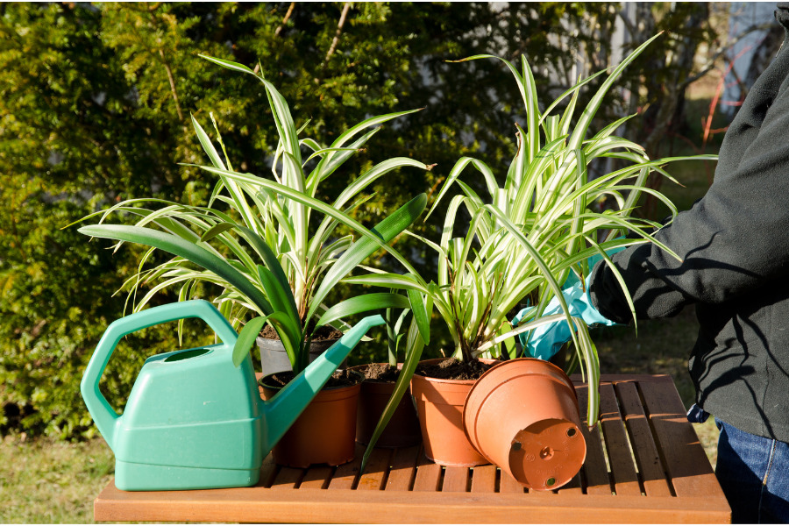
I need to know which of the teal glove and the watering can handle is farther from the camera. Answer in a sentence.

That would be the teal glove.

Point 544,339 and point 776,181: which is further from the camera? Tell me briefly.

Point 544,339.

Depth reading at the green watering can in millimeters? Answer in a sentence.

It's about 1130mm away.

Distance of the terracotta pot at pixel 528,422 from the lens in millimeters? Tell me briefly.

Roughly 1127mm.

